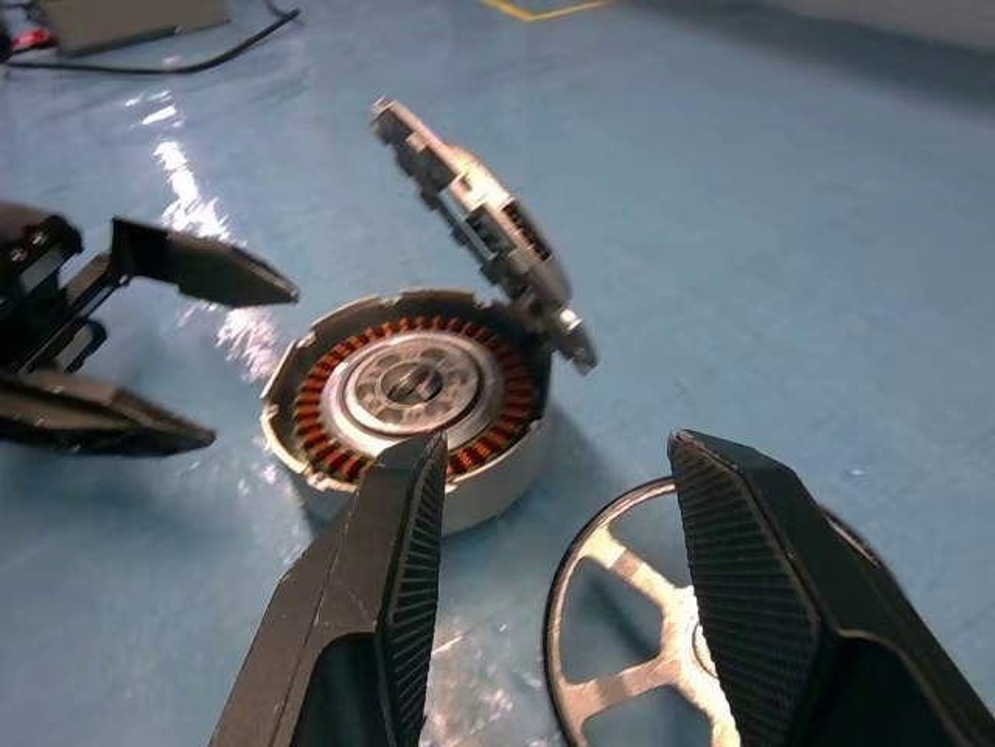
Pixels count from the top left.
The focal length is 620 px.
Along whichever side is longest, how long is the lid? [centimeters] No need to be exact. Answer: About 9 cm.
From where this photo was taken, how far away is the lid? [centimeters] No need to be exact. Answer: About 17 cm.
